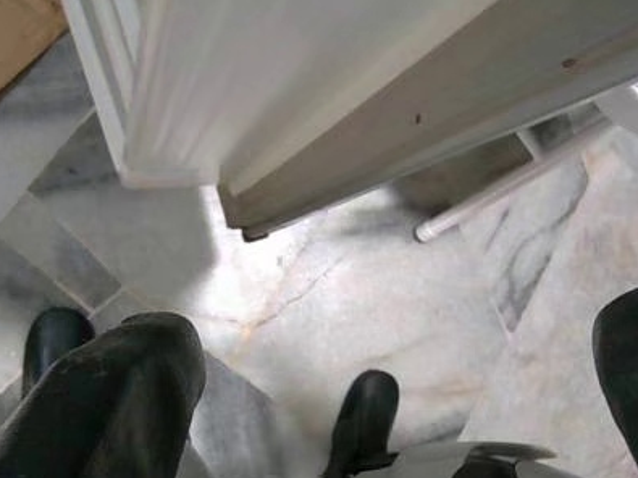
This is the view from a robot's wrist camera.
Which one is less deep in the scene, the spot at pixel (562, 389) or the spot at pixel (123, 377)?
the spot at pixel (123, 377)
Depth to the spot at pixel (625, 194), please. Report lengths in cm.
about 90.6 centimetres
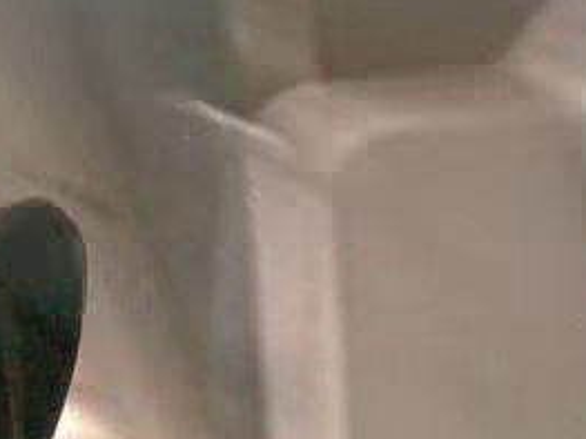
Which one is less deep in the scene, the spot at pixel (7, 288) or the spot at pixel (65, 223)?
the spot at pixel (7, 288)
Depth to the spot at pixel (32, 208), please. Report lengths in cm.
about 9.7 centimetres
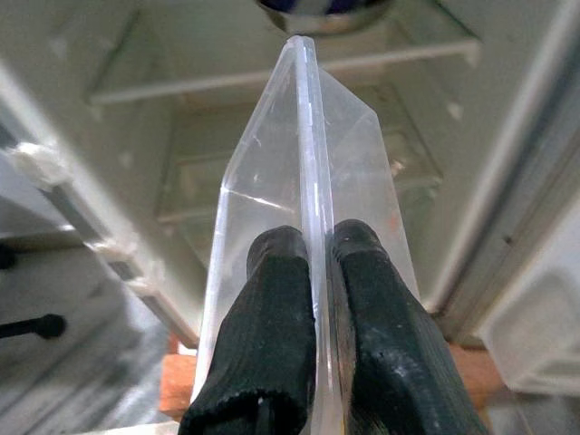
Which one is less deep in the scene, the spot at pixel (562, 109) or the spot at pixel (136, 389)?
the spot at pixel (562, 109)
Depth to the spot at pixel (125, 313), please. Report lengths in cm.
about 90.7 centimetres
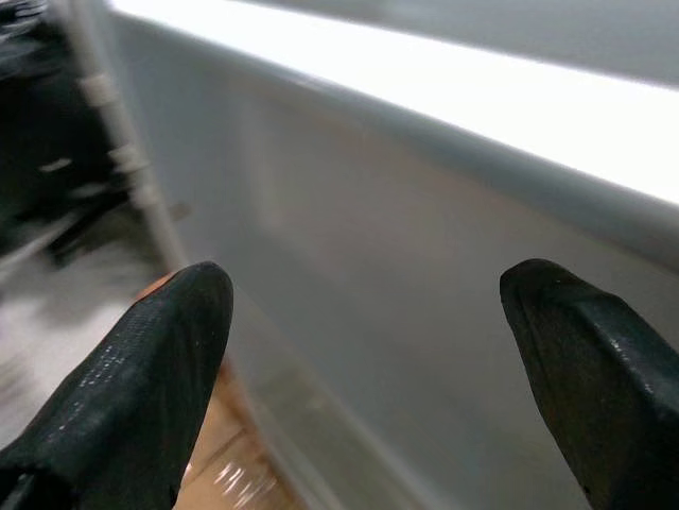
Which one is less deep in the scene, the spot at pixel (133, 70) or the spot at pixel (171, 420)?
the spot at pixel (171, 420)
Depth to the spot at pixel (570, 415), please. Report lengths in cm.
about 7.4 centimetres
